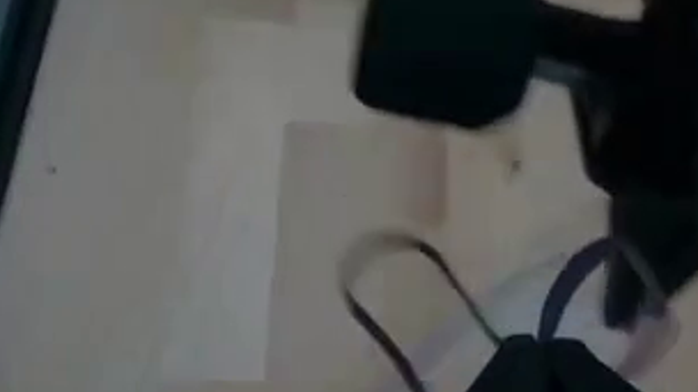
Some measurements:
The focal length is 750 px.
Question: Find the real distance, not the image one, between the surface at [492, 379] and the surface at [17, 99]. Use mm. Just the number.
Answer: 352

Question: Find the real distance, not the image one, between the surface at [644, 347] and the surface at [102, 225]. Use mm. Just the number.
Answer: 266

Question: Find the real distance, not the image one, between the surface at [1, 143] and the surface at [671, 10]. Use mm. Just the number.
Answer: 313

Question: closer to camera: the surface at [76, 21] or the surface at [644, 347]?
Answer: surface at [644, 347]

Question: The surface at [492, 379] — depth (mm)? Just the number.
Answer: 85

Question: Tell me the distance from the viewpoint to the surface at [102, 225]. Use mm. Just the number.
Answer: 359

Question: The surface at [1, 143] or the surface at [671, 10], farther from camera?
Answer: surface at [1, 143]

Question: Check whether the distance from the camera to the surface at [17, 99] exceeds 200 mm. Reply YES or NO.
Answer: YES

